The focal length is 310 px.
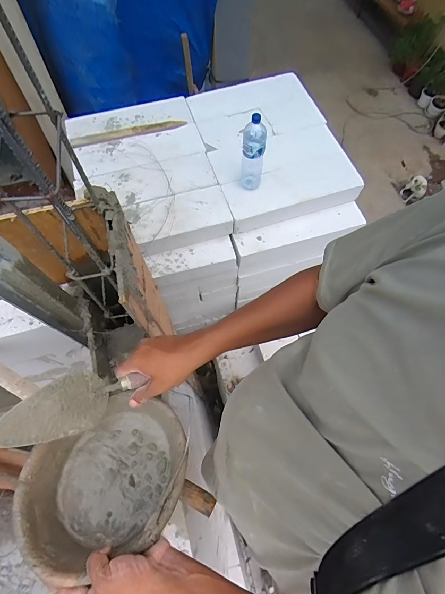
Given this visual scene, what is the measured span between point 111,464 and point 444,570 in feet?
1.649

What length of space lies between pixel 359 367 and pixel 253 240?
3.663ft

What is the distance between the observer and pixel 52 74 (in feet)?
7.090

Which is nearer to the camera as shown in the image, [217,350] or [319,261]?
[217,350]

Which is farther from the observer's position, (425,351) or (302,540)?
(302,540)

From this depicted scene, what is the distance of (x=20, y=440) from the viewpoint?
0.423 meters

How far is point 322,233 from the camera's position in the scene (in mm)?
1324

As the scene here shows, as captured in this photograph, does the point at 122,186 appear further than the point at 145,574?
Yes

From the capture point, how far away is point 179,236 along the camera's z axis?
1.235 metres

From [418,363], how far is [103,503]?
52.6 centimetres

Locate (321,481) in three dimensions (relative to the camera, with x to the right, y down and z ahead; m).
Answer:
(0.081, 0.152, 0.252)

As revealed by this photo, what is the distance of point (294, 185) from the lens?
1330 millimetres

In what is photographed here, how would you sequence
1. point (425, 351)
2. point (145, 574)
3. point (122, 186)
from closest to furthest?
point (425, 351)
point (145, 574)
point (122, 186)

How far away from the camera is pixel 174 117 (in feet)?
4.691

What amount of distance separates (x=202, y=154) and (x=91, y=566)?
54.13 inches

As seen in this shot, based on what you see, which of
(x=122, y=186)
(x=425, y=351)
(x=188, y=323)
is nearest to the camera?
(x=425, y=351)

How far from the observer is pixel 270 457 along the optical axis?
0.315 metres

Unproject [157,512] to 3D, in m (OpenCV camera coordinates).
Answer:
(-0.089, 0.296, 0.419)

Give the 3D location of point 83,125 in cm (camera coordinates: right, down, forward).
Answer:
(-64.6, -79.9, 142.0)

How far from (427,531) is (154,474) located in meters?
0.457

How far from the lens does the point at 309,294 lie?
44.9 centimetres

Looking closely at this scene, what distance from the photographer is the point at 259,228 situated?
1318mm

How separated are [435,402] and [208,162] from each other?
52.64 inches
